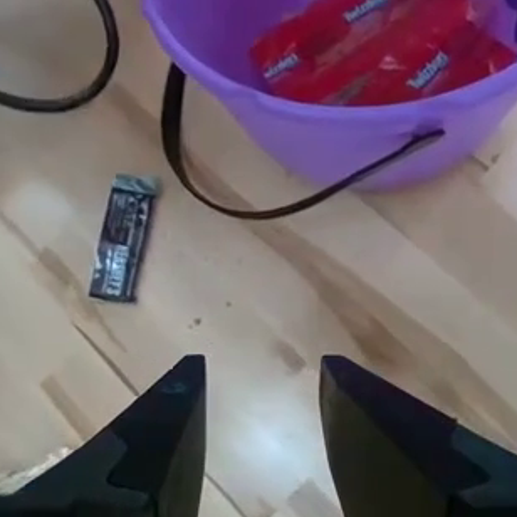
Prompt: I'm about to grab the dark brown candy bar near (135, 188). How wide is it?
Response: about 0.029 m

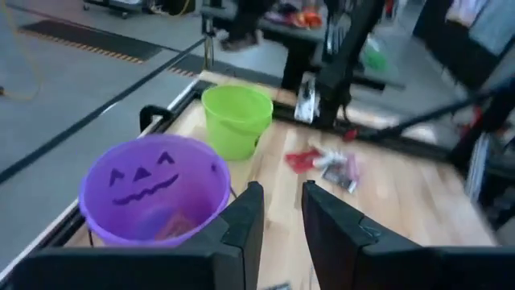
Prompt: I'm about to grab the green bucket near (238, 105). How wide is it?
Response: about 0.125 m

